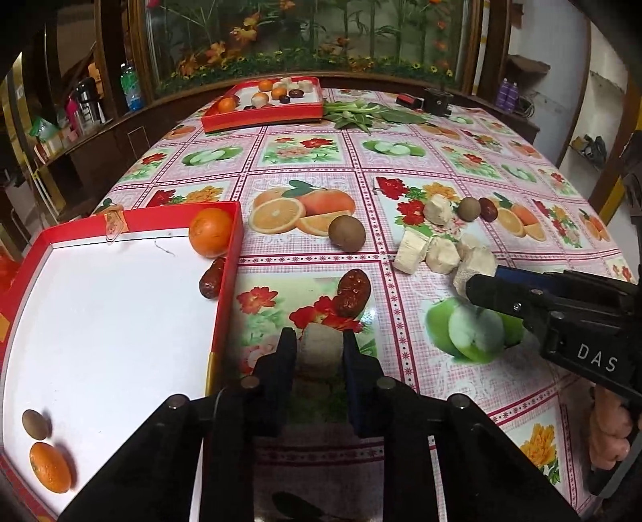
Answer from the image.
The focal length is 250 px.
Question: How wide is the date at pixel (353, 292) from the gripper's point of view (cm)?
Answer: 1.9 cm

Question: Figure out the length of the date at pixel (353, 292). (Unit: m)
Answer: 0.029 m

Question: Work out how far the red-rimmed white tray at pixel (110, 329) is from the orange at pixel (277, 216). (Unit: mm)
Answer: 156 mm

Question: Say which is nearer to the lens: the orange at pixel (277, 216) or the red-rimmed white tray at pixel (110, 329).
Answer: the red-rimmed white tray

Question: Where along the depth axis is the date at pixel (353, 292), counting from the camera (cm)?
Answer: 13.6 cm

